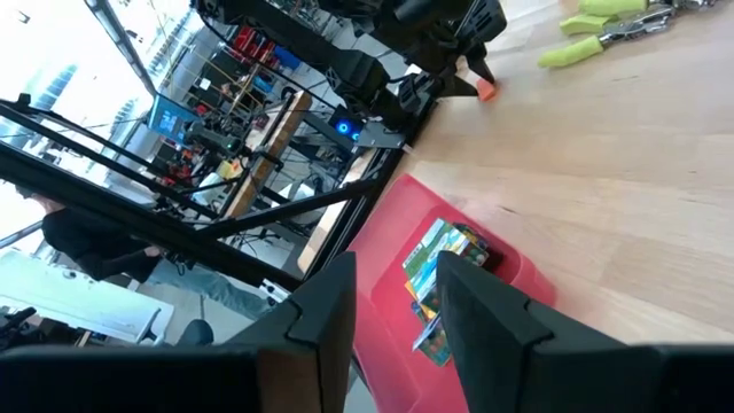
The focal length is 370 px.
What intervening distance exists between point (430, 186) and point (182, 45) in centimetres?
490.1

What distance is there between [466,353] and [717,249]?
0.268 metres

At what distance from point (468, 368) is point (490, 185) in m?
0.398

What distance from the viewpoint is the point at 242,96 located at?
15.750 feet

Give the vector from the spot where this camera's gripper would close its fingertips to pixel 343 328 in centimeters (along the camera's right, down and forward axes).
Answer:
(-1.5, 0.8, -3.0)

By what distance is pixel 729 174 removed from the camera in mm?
262

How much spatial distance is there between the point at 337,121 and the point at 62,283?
292.0 centimetres

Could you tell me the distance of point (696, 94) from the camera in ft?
1.009

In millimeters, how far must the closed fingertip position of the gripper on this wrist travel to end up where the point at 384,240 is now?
414

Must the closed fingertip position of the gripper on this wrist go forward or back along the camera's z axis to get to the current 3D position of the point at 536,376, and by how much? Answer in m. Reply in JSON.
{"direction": "back", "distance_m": 0.052}

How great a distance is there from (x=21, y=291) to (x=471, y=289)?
14.135 feet

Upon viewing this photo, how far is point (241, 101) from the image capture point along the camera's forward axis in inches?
190.44

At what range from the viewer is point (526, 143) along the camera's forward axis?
1.442ft

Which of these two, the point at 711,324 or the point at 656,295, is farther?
the point at 656,295

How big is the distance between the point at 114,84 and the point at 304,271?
4684 millimetres

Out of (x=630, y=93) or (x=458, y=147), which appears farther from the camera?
(x=458, y=147)

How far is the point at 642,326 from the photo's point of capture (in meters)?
0.259

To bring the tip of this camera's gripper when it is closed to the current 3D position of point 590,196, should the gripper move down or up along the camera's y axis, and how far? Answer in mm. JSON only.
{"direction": "up", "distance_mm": 25}

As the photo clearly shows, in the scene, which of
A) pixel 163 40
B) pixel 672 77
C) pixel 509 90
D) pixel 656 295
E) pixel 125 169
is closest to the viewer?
pixel 656 295

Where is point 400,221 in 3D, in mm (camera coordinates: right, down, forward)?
(50, 26, 517)

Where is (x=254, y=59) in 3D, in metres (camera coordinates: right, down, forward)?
(-1.415, -1.839, 4.725)

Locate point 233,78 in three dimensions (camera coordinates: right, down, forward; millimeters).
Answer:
(-1680, -1593, 4731)

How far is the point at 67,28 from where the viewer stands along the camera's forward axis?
3626 mm

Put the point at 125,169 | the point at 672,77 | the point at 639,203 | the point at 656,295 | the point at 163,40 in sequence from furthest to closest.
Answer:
the point at 163,40 > the point at 125,169 > the point at 672,77 > the point at 639,203 > the point at 656,295

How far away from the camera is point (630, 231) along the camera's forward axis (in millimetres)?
297

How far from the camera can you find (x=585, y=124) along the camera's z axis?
384 mm

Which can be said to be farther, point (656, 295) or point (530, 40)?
point (530, 40)
